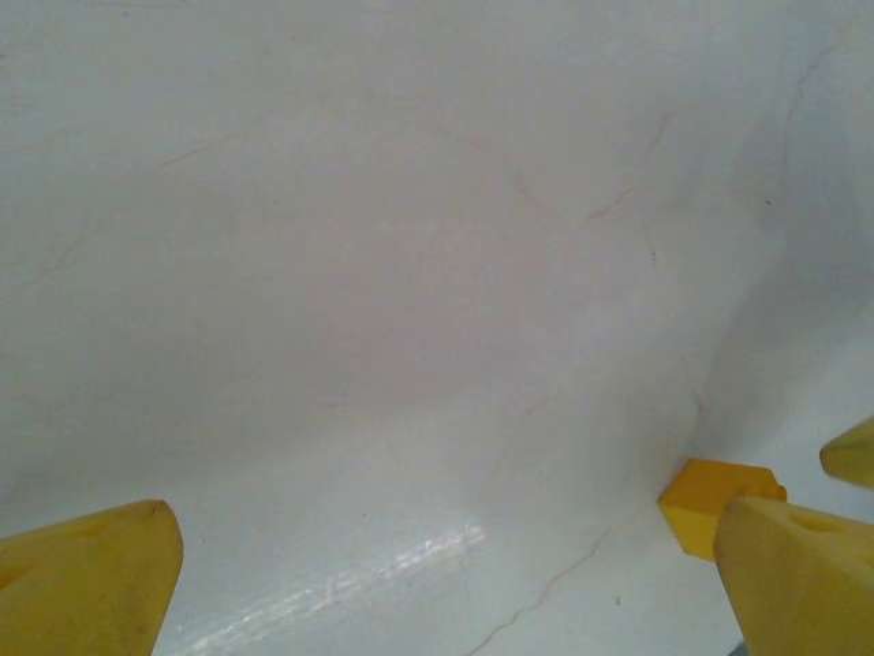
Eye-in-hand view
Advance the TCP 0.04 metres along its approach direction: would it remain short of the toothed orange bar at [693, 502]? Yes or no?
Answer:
Yes
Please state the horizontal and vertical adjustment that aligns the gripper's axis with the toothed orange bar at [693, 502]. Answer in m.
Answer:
Right 0.11 metres / down 0.10 metres
